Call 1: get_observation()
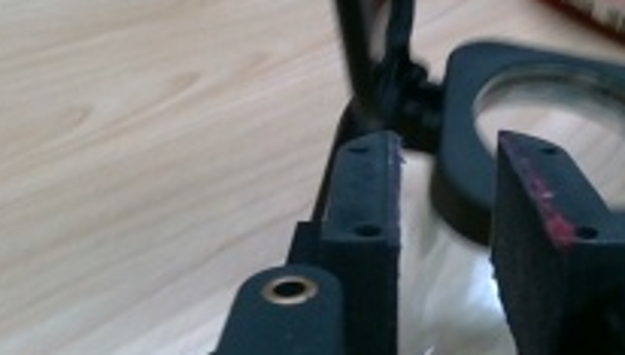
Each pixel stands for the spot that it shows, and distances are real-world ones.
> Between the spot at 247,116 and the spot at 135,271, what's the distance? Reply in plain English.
From the spot at 247,116 to the spot at 135,271 it is 89 mm.
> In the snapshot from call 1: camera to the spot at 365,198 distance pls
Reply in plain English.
The spot at 365,198 sits 83 mm from the camera.
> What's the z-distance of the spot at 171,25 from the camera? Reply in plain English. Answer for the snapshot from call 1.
The spot at 171,25 has a depth from the camera of 334 mm.
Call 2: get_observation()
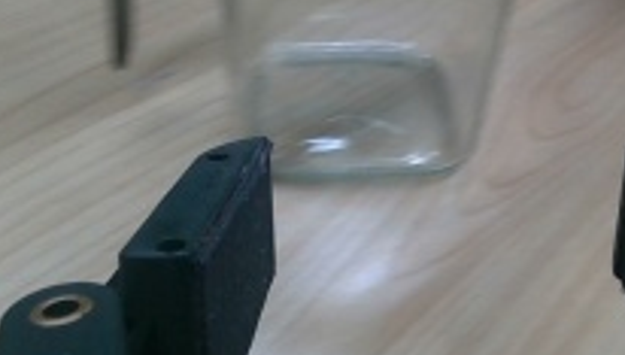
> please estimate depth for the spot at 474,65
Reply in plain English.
Measured from the camera, the spot at 474,65 is 164 mm away.
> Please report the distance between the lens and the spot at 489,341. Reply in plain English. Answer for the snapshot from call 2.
The spot at 489,341 lies at roughly 153 mm from the camera.
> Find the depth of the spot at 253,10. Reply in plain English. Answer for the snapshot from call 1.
Seen from the camera, the spot at 253,10 lies at a depth of 350 mm.
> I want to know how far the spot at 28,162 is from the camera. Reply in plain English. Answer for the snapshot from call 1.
The photo places the spot at 28,162 at a depth of 258 mm.
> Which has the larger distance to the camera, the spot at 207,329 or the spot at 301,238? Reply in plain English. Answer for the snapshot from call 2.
Comparing the spot at 207,329 with the spot at 301,238, the object at greater depth is the spot at 301,238.
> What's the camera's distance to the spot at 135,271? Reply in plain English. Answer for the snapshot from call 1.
From the look of it, the spot at 135,271 is 225 mm from the camera.
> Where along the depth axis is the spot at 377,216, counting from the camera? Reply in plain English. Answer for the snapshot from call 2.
The spot at 377,216 lies at roughly 181 mm from the camera.
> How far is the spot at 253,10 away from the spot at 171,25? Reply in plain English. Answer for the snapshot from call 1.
The spot at 171,25 lies at a distance from the spot at 253,10 of about 44 mm.
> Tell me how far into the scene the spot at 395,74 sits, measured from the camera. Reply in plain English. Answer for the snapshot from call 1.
The estimated depth of the spot at 395,74 from the camera is 159 mm.
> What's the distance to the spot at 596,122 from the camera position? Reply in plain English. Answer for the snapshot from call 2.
From the look of it, the spot at 596,122 is 212 mm from the camera.
